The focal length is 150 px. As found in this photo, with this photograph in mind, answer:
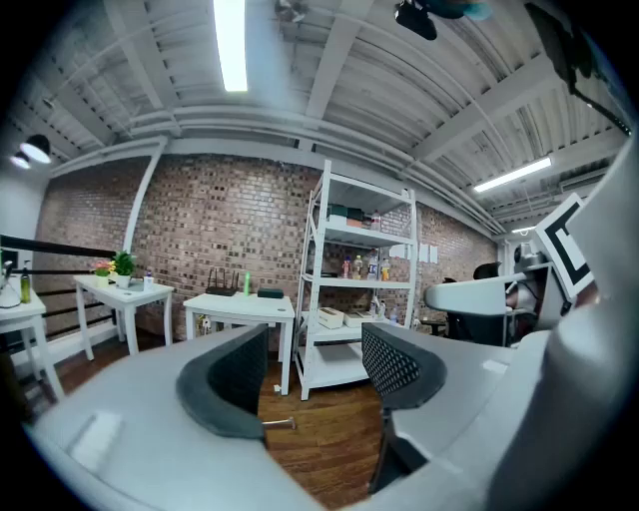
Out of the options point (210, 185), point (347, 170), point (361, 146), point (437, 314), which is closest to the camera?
point (210, 185)

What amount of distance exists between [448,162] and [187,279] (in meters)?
4.11

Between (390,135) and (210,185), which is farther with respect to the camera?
(390,135)

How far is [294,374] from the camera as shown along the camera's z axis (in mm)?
1244

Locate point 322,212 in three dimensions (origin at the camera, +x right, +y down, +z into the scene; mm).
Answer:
(35, -303, 1109)

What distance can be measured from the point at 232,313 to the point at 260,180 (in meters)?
1.47

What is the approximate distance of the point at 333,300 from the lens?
1.73m

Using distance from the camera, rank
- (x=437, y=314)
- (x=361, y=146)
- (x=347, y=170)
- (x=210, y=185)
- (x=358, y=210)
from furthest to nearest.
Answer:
(x=437, y=314) > (x=347, y=170) > (x=361, y=146) > (x=210, y=185) > (x=358, y=210)

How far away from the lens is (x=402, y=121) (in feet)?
4.78

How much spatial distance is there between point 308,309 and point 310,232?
0.88 metres

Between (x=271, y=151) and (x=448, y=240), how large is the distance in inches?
138.57

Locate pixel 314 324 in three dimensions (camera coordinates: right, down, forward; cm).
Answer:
(-3.1, 51.7, 101.3)

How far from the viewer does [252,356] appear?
0.239 ft

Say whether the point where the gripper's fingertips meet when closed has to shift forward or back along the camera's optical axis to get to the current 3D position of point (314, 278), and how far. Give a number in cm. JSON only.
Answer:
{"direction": "forward", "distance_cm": 93.3}

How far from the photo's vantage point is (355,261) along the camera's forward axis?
1246mm

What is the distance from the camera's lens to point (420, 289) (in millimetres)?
2150

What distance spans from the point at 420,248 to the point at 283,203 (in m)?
2.23

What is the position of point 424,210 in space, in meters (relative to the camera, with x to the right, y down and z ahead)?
(1.930, -0.768, 2.359)

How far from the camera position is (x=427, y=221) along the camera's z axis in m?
2.35

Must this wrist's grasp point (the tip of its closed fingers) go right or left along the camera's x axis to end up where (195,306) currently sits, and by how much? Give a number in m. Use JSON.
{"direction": "left", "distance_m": 0.857}

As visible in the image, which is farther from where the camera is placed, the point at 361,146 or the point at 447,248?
the point at 447,248

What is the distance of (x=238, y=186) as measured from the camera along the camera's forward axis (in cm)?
155.0

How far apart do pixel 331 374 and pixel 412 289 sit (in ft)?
3.48

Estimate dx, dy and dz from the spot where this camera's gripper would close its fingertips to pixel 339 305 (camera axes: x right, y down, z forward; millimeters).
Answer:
(250, 588, 1627)

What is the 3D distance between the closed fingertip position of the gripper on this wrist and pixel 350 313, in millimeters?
1353

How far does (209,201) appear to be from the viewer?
57.04 inches

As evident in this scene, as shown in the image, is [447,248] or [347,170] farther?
[447,248]
